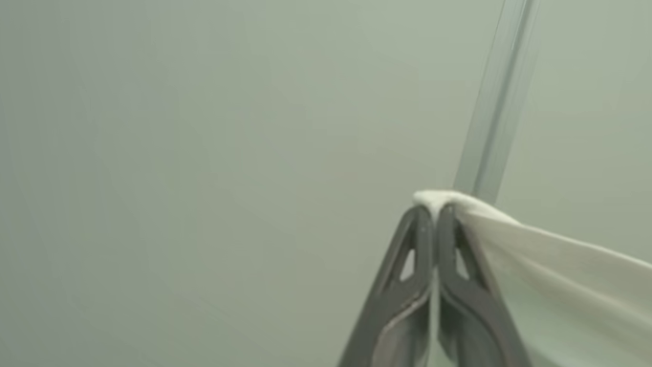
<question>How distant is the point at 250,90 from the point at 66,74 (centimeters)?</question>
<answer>21 centimetres.</answer>
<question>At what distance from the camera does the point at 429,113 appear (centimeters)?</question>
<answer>64 centimetres.</answer>
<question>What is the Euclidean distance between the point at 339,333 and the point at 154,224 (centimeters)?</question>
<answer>28 centimetres.</answer>
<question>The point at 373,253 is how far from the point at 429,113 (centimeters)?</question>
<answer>21 centimetres.</answer>
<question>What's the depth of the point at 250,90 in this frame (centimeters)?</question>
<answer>62 centimetres.</answer>
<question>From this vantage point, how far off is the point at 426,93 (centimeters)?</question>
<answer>63 centimetres.</answer>
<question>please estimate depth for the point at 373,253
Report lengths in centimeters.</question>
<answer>64 centimetres.</answer>
